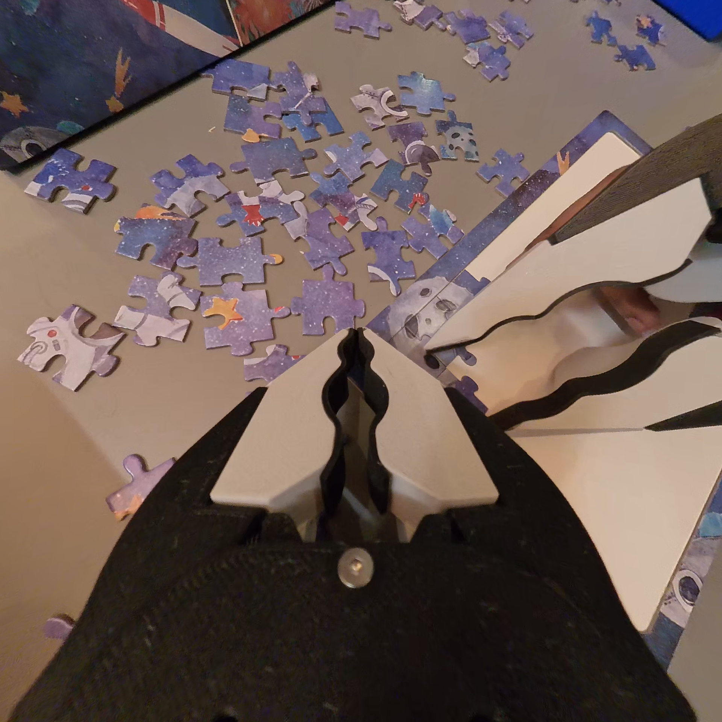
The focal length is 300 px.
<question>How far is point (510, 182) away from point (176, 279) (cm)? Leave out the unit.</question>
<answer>21.5</answer>
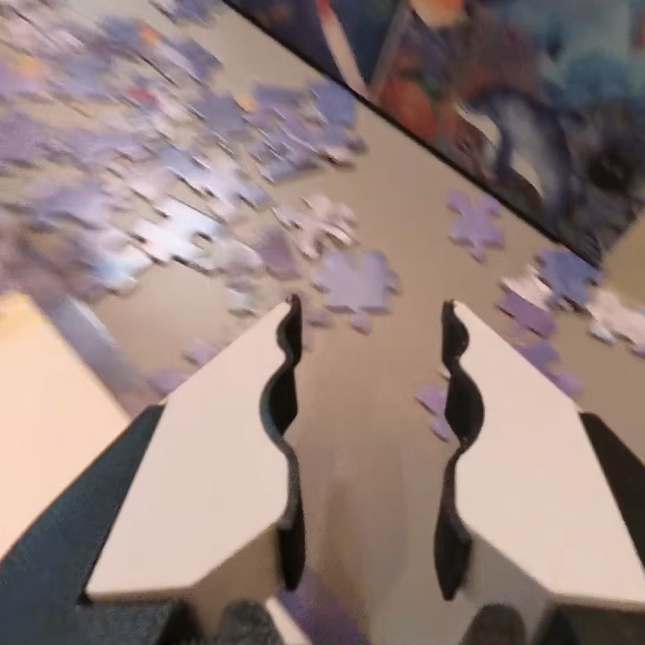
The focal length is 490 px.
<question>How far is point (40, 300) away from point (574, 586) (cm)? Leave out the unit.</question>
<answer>21.3</answer>
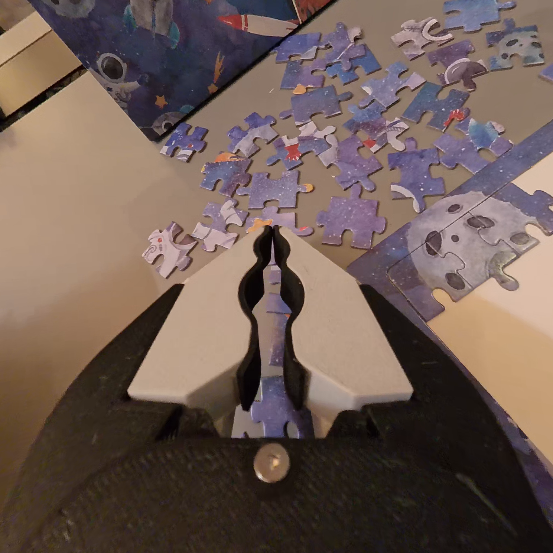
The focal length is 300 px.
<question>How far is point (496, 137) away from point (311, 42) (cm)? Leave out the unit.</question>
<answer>15.1</answer>
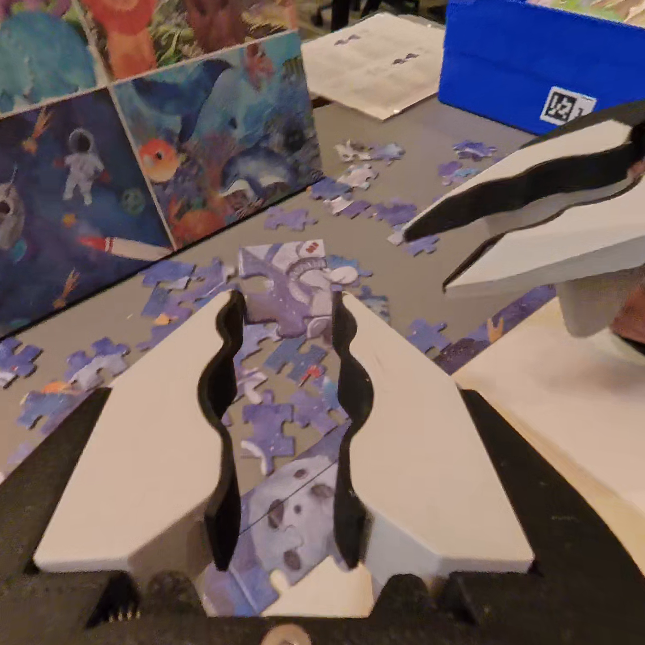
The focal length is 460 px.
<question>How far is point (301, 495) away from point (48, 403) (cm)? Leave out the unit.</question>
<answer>15.0</answer>
